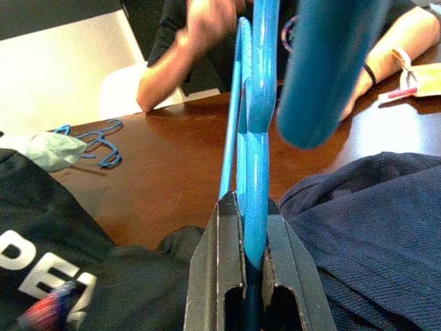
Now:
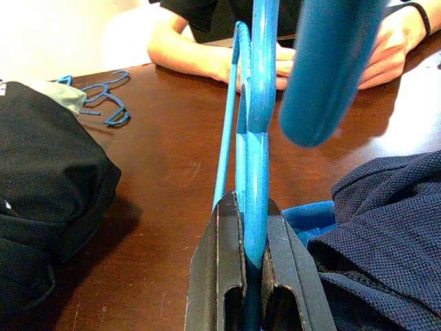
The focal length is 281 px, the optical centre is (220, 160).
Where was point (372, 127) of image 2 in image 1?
[327, 157]
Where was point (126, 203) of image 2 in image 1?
[114, 232]
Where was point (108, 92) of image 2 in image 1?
[103, 138]
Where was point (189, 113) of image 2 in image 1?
[174, 153]
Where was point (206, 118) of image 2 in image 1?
[188, 157]
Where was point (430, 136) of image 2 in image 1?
hidden
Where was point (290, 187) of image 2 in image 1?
hidden
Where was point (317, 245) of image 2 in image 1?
hidden
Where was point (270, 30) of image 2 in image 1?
moved
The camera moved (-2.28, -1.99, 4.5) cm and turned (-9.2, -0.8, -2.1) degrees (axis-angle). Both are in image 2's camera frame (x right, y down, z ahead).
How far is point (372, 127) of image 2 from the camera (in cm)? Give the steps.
Match in image 1: (327, 157)
Lens distortion: small
With the camera's turn undone = (327, 157) rotated by (9.2, 0.8, 2.1) degrees = (334, 115)
Shift in x = 334 - 372 = -38 px
Pixels from centre = 334 - 220 = 114 px
Depth = (focal length * move right - pixels from centre * move ahead) / shift = (281 * (-2.28) - 114 * 4.5) / (-38) = (-640.68 - 513) / (-38) = -1153.68 / (-38) = 30.4 cm
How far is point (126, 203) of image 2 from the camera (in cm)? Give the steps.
Match in image 1: (114, 232)
Lens distortion: small
With the camera's turn undone = (114, 232) rotated by (9.2, 0.8, 2.1) degrees = (120, 182)
Shift in y = 182 - 203 = -21 px
Pixels from centre = 182 - 160 = 22 px
Depth = (focal length * move down - pixels from centre * move ahead) / shift = (281 * (-1.99) - 22 * 4.5) / (-21) = (-559.19 - 99) / (-21) = -658.19 / (-21) = 31.3 cm
